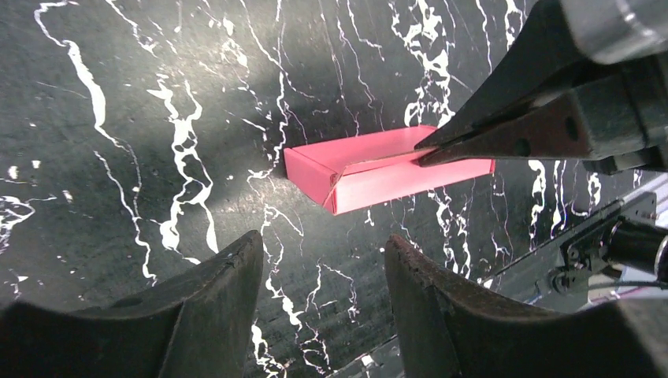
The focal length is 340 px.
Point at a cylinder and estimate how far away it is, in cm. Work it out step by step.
Pixel: (639, 239)
Edges: (636, 267), (647, 223)
Span in pixels = sqrt((647 - 636)^2 + (267 - 223)^2) = 45 px
True span: about 5.8 cm
Distance from the camera = focal length * true span / span in pixels = 340 * 5.8 / 45 = 43.8 cm
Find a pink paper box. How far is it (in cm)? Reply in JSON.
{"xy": [355, 172], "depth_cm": 19.2}
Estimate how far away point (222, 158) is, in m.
0.240
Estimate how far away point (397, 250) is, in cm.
11.5
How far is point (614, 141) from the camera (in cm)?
9.3
